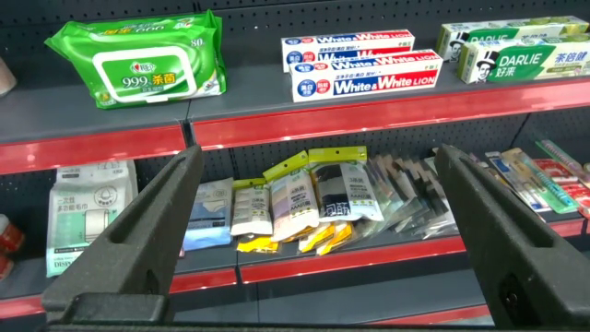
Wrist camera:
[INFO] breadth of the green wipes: 4.4 inches
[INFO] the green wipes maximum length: 7.3 inches
